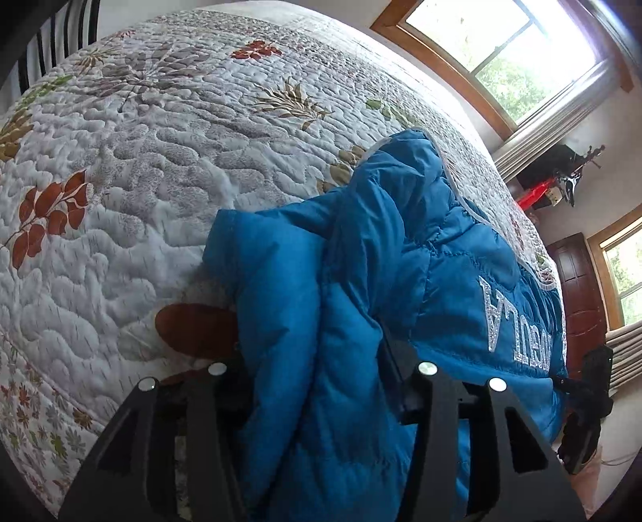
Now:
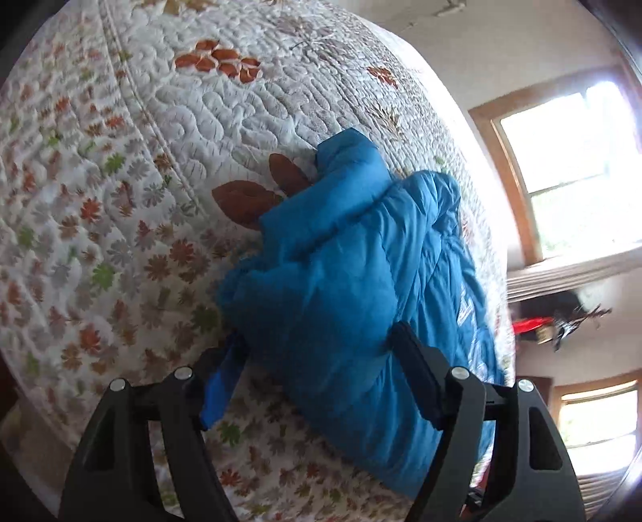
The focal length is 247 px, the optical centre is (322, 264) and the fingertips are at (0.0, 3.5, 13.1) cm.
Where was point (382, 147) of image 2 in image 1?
[297, 147]
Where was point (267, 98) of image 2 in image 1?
[111, 222]
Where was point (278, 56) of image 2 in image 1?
[104, 138]
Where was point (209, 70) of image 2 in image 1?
[40, 243]
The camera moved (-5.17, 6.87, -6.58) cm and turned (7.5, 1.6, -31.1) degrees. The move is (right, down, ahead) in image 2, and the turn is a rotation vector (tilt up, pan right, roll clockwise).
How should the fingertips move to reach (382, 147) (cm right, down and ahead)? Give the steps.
Match in image 1: (297, 147)
Lens distortion: too large to triangulate
Depth by eye ≈ 26.2 cm
Right of the camera ≈ 7.1 cm
Down from the camera ≈ -13.8 cm
From the fingertips = (right, down, depth) - fingertips = (7.1, -13.8, 26.2) - (0.0, 3.5, 13.1) = (7.1, -17.3, 13.1) cm
Would the fingertips close on that exact spot? no
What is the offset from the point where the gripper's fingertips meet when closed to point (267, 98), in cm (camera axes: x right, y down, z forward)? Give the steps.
Match in image 1: (111, 222)
Lens distortion: too large to triangulate
Depth by eye ≈ 16.9 cm
Right of the camera ≈ -4.6 cm
Down from the camera ≈ -13.9 cm
From the fingertips = (right, down, depth) - fingertips = (-4.6, -13.9, 16.9) - (0.0, 3.5, 13.1) = (-4.6, -17.4, 3.8) cm
Would the fingertips close on that exact spot? no
